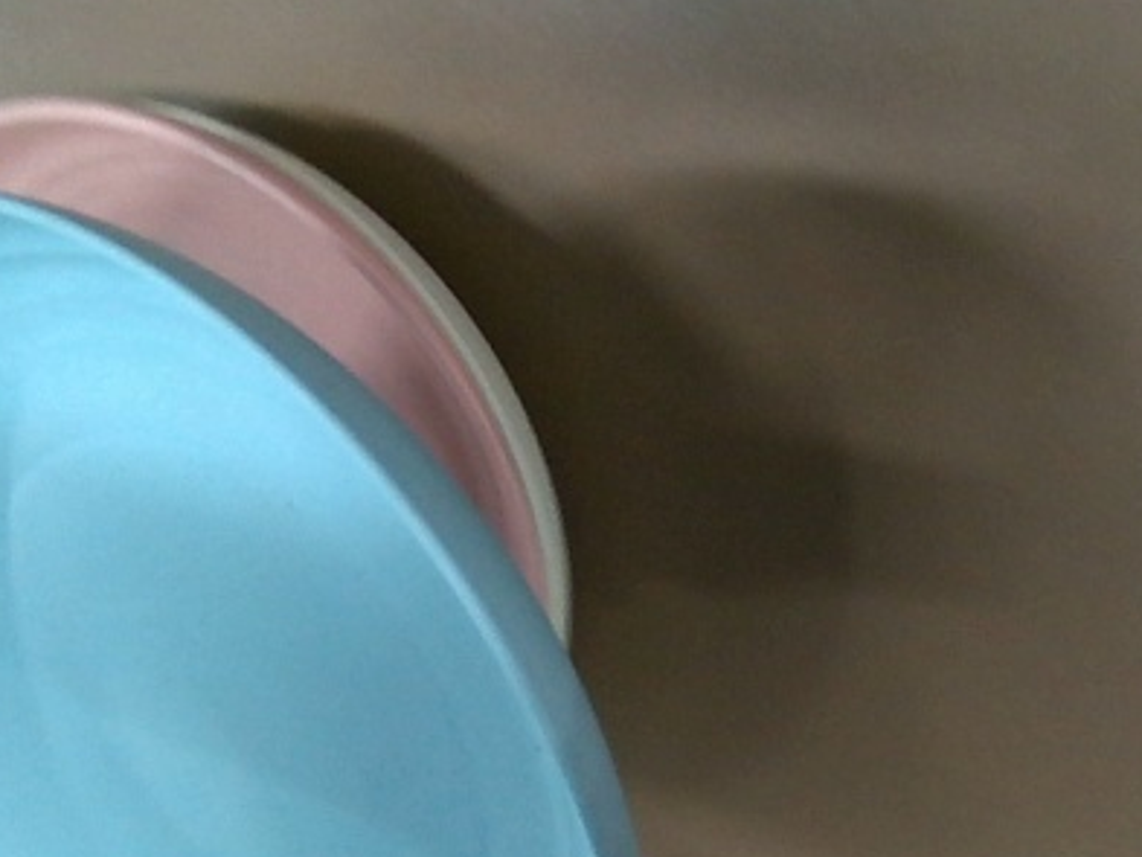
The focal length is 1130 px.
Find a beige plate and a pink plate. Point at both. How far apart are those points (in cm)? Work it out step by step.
Beige plate: pixel (527, 483), depth ≈ 24.4 cm
Pink plate: pixel (277, 233), depth ≈ 24.6 cm
Difference across the image ≈ 7.8 cm
Depth difference = 24.6 − 24.4 = 0.2 cm
Total distance = √(difference across the image² + depth difference²) = √(7.8² + 0.2²) = 7.8 cm
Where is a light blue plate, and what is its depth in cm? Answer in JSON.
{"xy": [132, 698], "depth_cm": 19.5}
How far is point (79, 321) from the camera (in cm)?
15.4
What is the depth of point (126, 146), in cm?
24.8
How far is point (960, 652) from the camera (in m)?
0.246
